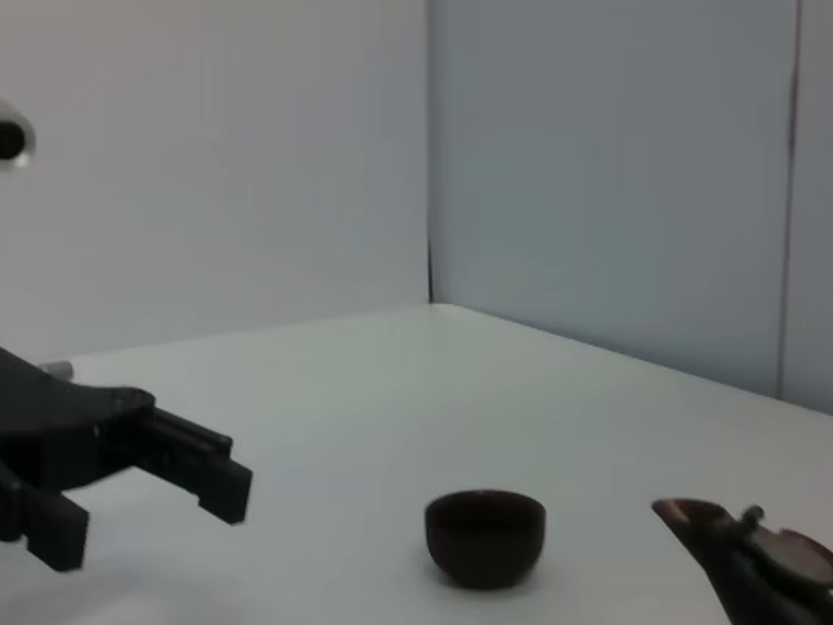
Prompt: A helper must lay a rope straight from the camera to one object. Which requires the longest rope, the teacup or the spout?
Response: The teacup.

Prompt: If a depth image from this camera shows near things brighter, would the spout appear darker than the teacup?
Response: No.

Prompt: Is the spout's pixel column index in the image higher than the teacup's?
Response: Yes.

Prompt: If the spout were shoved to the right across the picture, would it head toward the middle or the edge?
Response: The edge.

